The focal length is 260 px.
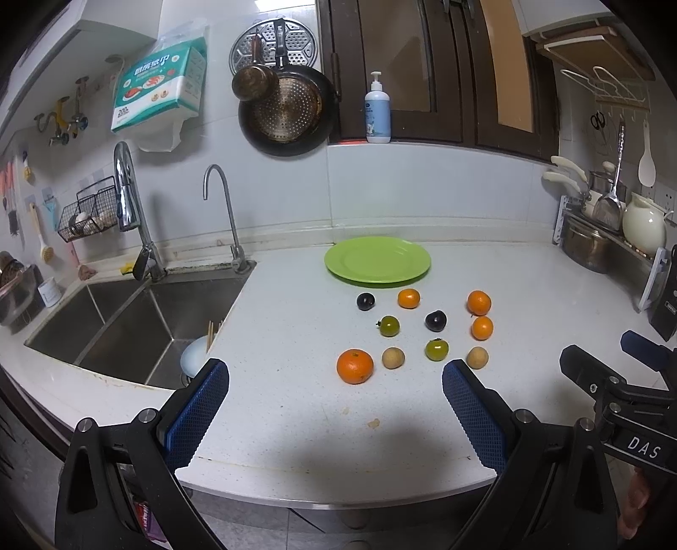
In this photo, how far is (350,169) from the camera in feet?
1.873

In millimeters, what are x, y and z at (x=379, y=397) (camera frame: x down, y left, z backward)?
(122, -49, -269)

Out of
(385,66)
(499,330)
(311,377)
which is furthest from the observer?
(385,66)

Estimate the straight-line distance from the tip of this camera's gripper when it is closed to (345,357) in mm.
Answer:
160

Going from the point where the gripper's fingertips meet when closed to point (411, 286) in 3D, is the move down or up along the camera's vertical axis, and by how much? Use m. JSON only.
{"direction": "up", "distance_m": 0.037}

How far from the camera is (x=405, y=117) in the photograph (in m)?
0.555

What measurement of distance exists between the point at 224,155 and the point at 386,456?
2.216 ft

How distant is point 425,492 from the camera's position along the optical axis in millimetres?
166

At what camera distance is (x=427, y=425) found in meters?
0.229

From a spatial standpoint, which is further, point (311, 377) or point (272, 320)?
point (272, 320)

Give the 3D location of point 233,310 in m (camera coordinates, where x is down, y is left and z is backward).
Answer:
(0.041, 0.181, -0.435)

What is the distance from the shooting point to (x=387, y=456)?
206 mm

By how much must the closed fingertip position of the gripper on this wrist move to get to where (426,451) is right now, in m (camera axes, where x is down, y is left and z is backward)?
(0.123, -0.088, -0.073)

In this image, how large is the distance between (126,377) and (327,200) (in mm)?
688

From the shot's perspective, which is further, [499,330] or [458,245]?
[458,245]

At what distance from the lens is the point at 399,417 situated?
0.243 meters

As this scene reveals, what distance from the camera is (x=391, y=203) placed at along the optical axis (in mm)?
615

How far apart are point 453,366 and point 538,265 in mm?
629

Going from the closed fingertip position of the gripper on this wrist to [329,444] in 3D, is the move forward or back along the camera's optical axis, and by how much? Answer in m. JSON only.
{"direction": "forward", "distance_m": 0.092}

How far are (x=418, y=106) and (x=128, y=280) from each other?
3.237 ft

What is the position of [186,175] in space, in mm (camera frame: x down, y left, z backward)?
(-298, 395, -562)

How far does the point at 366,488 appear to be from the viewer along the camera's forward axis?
17.9 centimetres

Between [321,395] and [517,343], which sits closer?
[321,395]

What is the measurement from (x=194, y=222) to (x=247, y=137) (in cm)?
28.4

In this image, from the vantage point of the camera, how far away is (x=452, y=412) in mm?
238

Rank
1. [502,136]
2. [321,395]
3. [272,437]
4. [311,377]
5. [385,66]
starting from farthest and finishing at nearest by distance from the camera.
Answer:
[502,136], [385,66], [311,377], [321,395], [272,437]

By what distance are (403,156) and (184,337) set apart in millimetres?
777
